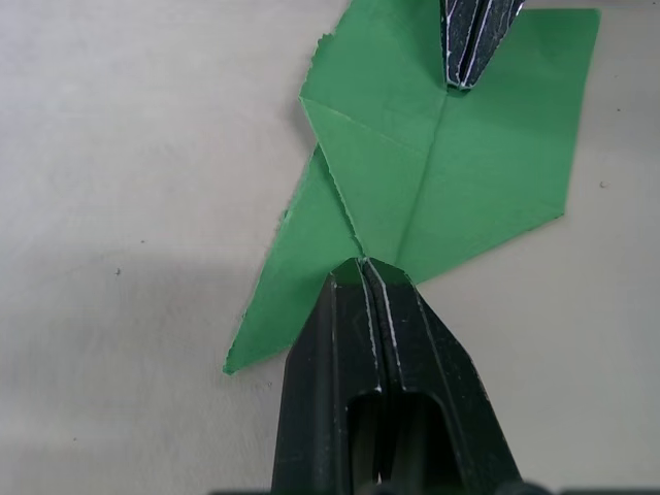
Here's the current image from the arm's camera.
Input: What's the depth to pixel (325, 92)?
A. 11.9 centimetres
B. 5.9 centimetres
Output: A
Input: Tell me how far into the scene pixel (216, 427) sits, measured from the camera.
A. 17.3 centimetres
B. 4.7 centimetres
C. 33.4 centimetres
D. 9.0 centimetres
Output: D
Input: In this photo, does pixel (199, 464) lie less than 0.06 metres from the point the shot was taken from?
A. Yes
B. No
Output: B
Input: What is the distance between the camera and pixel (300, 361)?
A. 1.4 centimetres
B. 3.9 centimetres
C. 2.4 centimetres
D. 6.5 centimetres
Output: D
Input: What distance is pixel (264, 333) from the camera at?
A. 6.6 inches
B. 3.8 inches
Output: B
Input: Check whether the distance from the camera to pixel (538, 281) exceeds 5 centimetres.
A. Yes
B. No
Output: A
